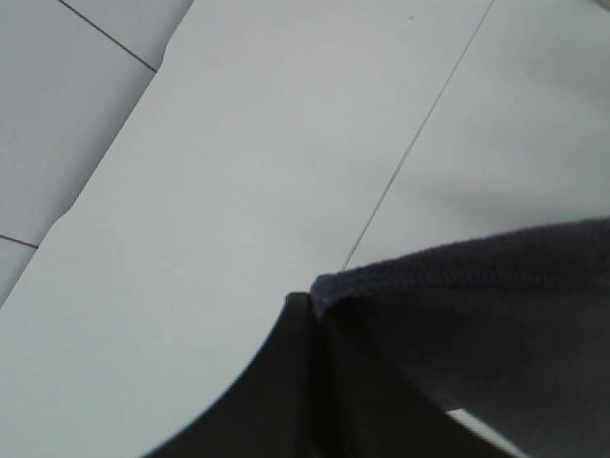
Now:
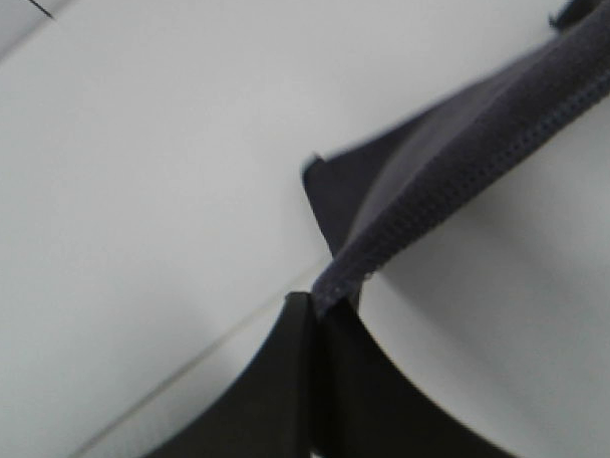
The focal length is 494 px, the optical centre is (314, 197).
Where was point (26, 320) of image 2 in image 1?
out of view
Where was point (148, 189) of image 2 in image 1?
[155, 354]
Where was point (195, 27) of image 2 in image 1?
[155, 222]
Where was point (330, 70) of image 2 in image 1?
[255, 224]
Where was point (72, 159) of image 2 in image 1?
[91, 352]
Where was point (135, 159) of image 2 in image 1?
[139, 335]
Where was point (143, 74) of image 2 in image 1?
[127, 269]
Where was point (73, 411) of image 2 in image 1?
out of view
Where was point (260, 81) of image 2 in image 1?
[211, 247]
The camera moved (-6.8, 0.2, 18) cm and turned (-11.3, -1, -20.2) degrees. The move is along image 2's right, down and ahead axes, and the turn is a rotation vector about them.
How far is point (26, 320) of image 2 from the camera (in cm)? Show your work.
Match in image 1: out of view, so can't triangulate
Depth ≈ 49.7 cm
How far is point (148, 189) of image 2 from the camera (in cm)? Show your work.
Match in image 1: (155, 354)
Lens distortion: small
Corrected for the turn = (155, 354) rotated by (11.3, 1, 20.2) degrees = (143, 193)
Disparity in x = 143 - 148 = -5 px, too small to triangulate
Depth ≈ 50.6 cm
